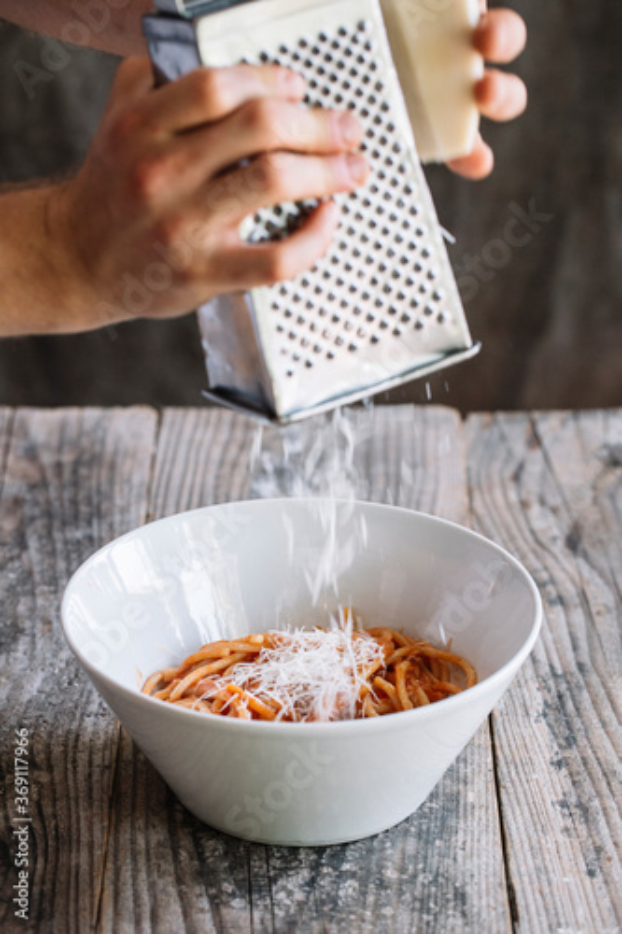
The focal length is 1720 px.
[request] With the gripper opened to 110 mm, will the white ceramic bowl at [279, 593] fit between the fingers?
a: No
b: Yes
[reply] a
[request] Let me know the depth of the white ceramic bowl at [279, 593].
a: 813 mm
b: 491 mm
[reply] a
